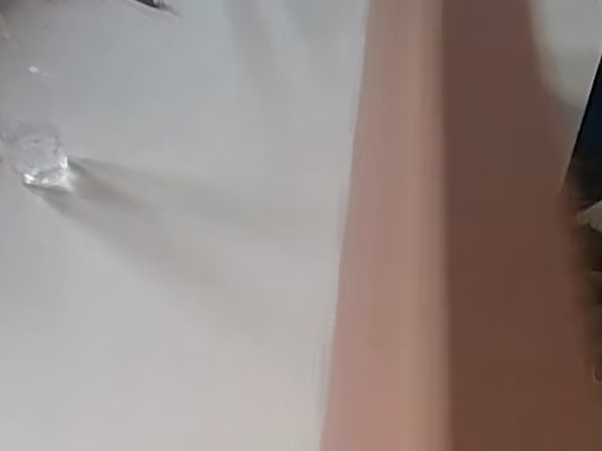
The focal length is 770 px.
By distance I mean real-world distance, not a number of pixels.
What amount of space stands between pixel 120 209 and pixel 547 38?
583 millimetres

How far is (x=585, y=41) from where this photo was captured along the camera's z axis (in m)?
1.036

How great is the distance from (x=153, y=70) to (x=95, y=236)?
20.60 inches

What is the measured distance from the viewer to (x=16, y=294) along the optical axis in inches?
33.45

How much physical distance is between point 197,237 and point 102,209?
0.114 m

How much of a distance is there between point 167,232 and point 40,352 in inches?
7.93

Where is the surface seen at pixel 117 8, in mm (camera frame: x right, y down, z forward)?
(-294, -350, 1265)

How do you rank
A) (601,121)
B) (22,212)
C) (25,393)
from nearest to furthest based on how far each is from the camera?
(25,393)
(22,212)
(601,121)

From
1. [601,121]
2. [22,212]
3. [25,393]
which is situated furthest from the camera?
[601,121]

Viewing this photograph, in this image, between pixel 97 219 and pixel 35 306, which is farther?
pixel 97 219

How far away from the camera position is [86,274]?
34.66 inches

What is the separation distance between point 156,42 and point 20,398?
696 millimetres

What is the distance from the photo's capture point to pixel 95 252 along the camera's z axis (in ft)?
2.950

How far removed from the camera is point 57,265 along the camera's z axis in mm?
879

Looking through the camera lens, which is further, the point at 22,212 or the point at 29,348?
the point at 22,212

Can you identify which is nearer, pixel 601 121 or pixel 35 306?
pixel 35 306

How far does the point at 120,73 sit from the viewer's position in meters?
1.367

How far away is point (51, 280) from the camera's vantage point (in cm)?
86.6

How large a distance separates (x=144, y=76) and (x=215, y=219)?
1.629 feet

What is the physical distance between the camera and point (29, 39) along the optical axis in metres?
1.338

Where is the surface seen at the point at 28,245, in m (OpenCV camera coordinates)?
(-0.301, 0.022, 0.883)

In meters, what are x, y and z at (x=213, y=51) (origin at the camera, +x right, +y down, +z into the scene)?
(-0.147, -0.296, 1.325)

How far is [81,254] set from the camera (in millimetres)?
895
